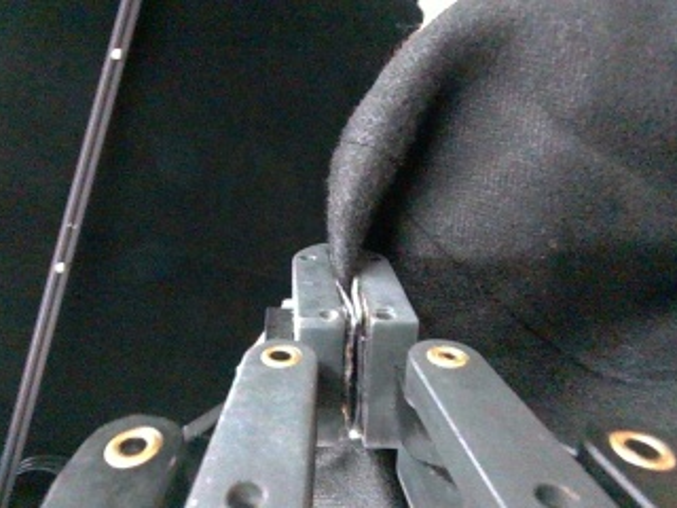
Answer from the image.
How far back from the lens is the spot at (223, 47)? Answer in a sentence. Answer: The depth is 3.8 ft.
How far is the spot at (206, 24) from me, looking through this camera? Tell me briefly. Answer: Roughly 3.7 ft.
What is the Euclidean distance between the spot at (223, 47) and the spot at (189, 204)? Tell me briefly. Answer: Looks like 1.3 ft.
